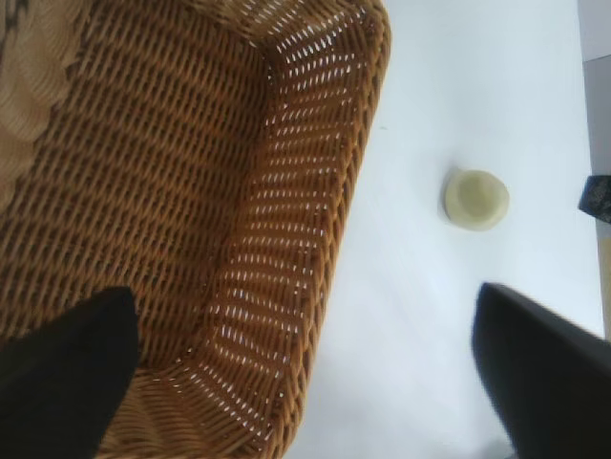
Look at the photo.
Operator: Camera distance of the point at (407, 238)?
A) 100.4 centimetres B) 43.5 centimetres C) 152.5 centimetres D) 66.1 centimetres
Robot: B
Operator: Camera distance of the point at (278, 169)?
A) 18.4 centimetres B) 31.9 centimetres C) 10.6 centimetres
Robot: B
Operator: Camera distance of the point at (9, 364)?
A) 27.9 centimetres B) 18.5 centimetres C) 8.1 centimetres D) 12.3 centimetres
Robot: C
